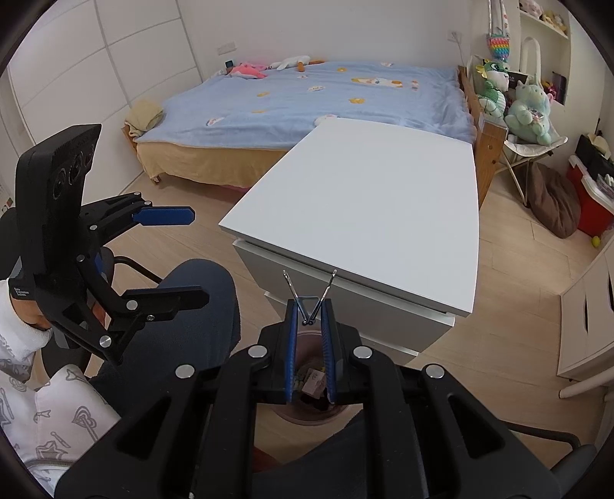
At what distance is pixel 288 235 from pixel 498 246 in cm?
93.1

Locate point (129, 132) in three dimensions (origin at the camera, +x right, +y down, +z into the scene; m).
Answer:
(-1.190, -0.783, 1.106)

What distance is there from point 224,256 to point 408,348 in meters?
0.797

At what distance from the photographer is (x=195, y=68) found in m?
1.695

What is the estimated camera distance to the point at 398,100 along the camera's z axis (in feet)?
2.476

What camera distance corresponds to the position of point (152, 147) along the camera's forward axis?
108.0 centimetres

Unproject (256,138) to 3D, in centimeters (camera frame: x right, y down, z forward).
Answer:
(-16.5, -36.6, 71.1)

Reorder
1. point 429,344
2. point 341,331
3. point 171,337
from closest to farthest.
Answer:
1. point 341,331
2. point 171,337
3. point 429,344

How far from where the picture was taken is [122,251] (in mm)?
1103

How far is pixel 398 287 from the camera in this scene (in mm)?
230

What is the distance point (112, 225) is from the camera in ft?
0.484

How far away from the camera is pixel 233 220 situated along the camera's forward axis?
334 mm

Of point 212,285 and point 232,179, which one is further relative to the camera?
point 232,179

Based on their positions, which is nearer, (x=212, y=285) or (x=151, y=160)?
(x=212, y=285)

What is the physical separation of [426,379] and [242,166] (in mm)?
900

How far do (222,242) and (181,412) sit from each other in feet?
3.341

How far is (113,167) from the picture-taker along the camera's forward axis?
1.425 metres
